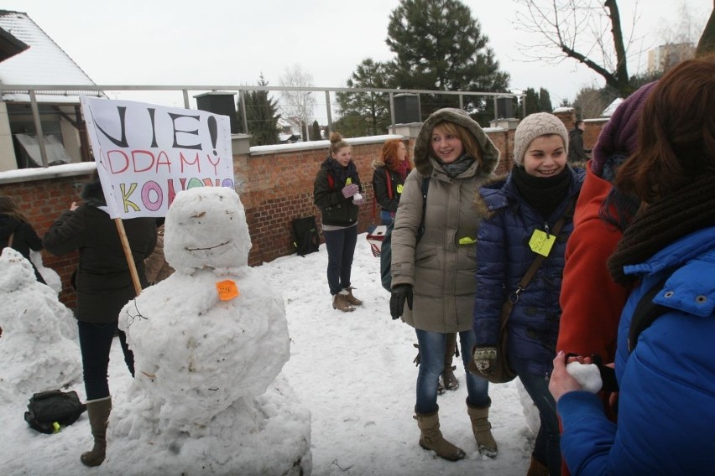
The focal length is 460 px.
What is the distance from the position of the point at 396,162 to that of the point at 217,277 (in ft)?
12.2

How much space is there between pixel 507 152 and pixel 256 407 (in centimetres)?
1312

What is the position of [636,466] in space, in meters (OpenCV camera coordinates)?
(0.54, 0.44, 0.89)

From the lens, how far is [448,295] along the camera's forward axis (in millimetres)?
2602

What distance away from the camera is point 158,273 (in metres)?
3.90

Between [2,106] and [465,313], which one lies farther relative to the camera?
[2,106]

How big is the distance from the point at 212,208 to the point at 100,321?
4.97 feet

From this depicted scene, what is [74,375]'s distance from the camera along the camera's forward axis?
13.1 feet

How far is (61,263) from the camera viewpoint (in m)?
5.21

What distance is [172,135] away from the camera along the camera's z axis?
3.11m

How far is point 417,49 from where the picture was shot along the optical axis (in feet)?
69.1

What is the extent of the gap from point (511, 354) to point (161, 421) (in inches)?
65.4

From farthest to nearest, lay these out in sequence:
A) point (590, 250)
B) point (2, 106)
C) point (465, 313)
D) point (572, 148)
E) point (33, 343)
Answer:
point (572, 148) → point (2, 106) → point (33, 343) → point (465, 313) → point (590, 250)

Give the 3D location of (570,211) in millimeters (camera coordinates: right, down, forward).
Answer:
(948, -118, 2057)

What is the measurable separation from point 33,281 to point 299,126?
9.71 m

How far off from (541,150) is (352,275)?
15.6 ft

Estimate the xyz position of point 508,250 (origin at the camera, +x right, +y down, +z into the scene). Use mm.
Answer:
(708, 57, 2156)

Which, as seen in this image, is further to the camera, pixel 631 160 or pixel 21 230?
pixel 21 230

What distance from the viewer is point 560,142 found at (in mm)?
2137

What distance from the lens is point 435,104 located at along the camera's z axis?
14.1m

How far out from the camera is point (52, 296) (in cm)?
409

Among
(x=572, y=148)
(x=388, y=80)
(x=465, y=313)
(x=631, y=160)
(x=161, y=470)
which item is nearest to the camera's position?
(x=631, y=160)

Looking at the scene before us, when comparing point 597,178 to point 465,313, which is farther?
point 465,313
